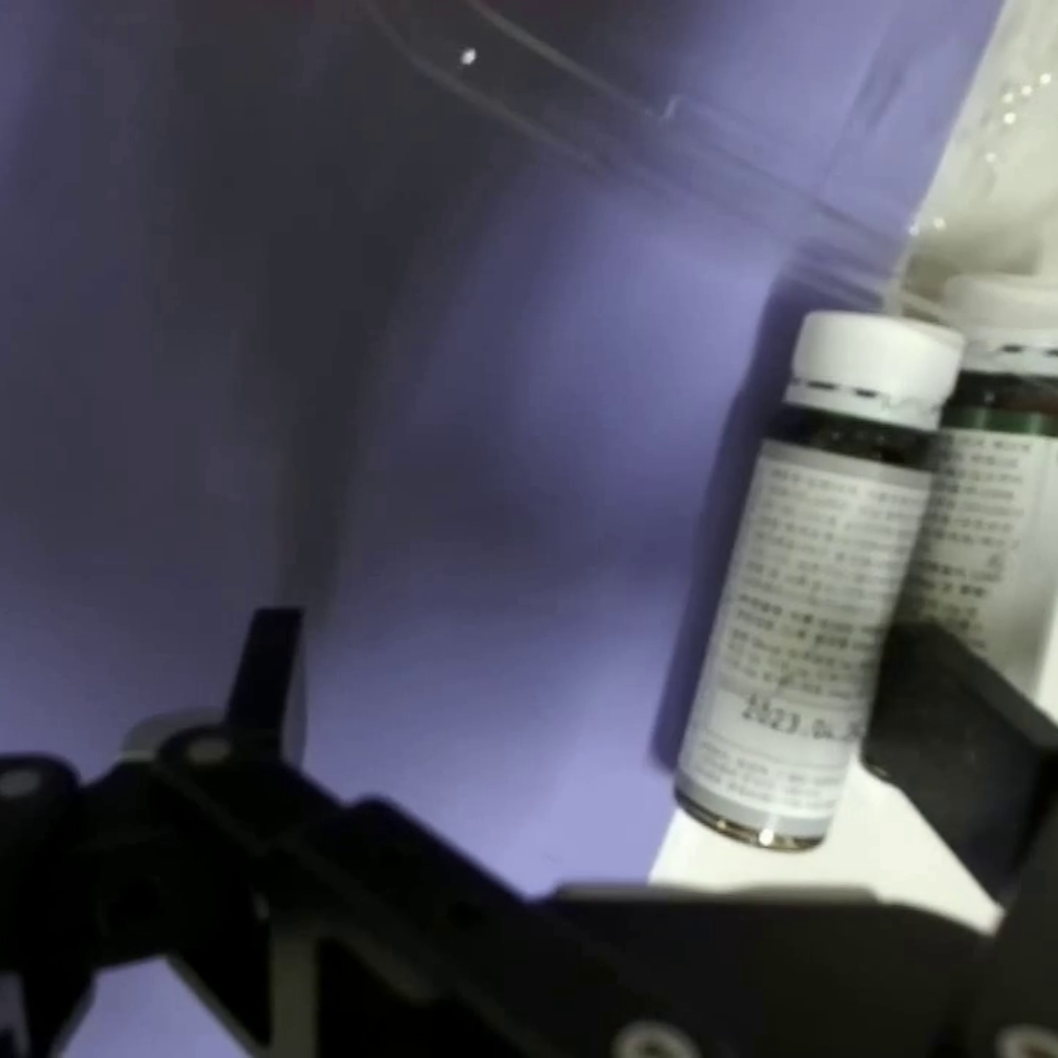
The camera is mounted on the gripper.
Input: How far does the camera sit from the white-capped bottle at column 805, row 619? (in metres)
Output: approximately 0.159 metres
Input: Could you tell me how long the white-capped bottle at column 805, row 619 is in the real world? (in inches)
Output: approximately 3.2 inches
